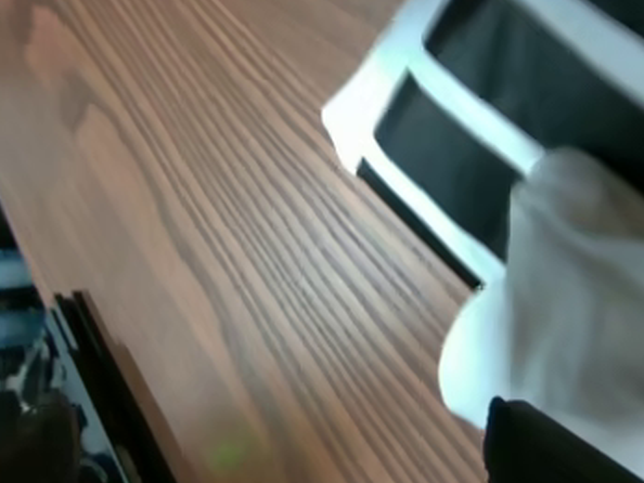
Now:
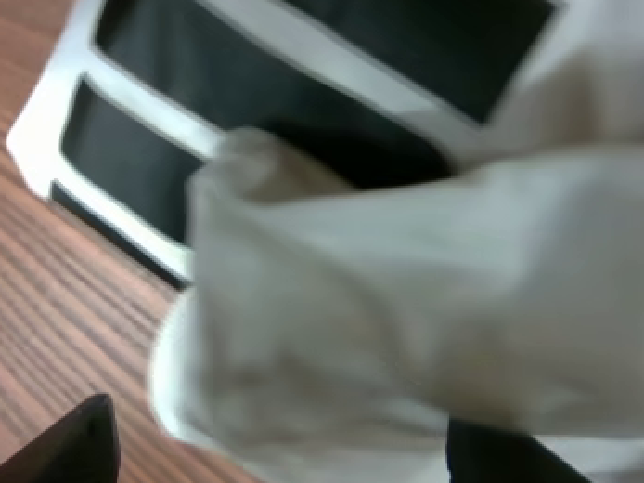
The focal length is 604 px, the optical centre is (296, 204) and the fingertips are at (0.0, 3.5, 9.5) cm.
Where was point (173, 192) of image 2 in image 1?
[480, 194]
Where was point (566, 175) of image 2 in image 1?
out of view
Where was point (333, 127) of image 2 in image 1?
out of view
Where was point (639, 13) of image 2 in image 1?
out of view
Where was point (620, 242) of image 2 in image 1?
out of view
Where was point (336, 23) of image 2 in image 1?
out of view
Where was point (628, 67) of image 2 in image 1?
out of view
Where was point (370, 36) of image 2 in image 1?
out of view
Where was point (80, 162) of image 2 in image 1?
[390, 148]
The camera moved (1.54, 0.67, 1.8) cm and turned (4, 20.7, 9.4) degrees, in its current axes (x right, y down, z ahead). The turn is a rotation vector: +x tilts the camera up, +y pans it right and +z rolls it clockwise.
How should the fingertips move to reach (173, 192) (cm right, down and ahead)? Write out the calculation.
In image 1: (480, 194)
Lens distortion: small
Corrected for the turn = (480, 194) rotated by (-4, -20.7, -9.4) degrees = (257, 225)
Parallax in x = 257 - 173 = 84 px
Pixels from centre = 257 - 296 = -39 px
Depth = (focal length × move right - pixels from centre × move ahead) / parallax = (604 × 1.54 - (-39) × 1.8) / 84 = (930.16 - (-70.2)) / 84 = 1000.36 / 84 = 11.9 cm
Right of the camera = (x - centre x) × depth / focal length = (173 - 296) × 11.9 / 604 = -2.4 cm
Down from the camera = (y - centre y) × depth / focal length = (192 - 204) × 11.9 / 604 = -0.2 cm
From the fingertips = (right, down, depth) - fingertips = (-2.4, -0.2, 11.9) - (0.0, 3.5, 9.5) = (-2.4, -3.7, 2.4) cm
Would the fingertips close on that exact spot? no
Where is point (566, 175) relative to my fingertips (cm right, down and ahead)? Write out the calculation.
In image 1: out of view, so can't triangulate
Depth ≈ 8.0 cm
Right of the camera = (x - centre x) × depth / focal length = (566 - 296) × 8.0 / 604 = 3.6 cm
Down from the camera = (y - centre y) × depth / focal length = (175 - 204) × 8.0 / 604 = -0.4 cm
From the fingertips = (right, down, depth) - fingertips = (3.6, -0.4, 8.0) - (0.0, 3.5, 9.5) = (3.6, -3.9, -1.5) cm
Would the fingertips close on that exact spot? no
